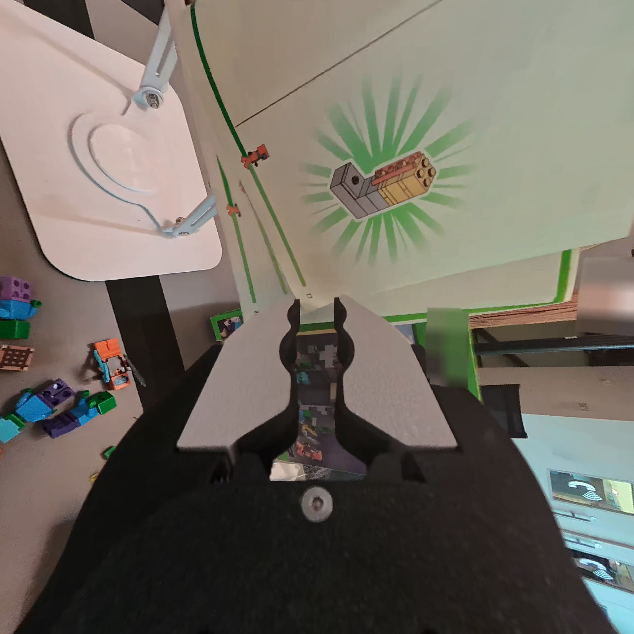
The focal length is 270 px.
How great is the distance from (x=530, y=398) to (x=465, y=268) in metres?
5.13

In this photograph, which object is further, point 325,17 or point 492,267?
point 492,267

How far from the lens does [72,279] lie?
22.4cm

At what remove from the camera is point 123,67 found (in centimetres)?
27.4

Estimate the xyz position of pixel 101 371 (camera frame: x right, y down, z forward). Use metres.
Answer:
(-0.180, 0.046, 0.223)

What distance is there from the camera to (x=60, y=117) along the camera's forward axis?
8.96 inches

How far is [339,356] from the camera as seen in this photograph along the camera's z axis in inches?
4.30

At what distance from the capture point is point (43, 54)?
223 millimetres

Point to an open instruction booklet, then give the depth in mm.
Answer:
(411, 102), 115 mm

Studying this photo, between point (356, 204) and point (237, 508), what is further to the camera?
point (356, 204)

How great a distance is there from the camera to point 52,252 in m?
0.21

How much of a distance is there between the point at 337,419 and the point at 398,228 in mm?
103

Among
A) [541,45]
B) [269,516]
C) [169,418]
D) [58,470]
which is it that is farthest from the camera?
[58,470]

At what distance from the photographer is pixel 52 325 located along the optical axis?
21.1cm

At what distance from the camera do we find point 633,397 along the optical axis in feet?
11.52

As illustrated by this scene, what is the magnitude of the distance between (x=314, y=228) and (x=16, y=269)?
0.758 feet

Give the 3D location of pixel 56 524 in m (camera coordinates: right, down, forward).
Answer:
(-0.195, 0.155, 0.199)

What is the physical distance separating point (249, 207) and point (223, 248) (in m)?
0.23
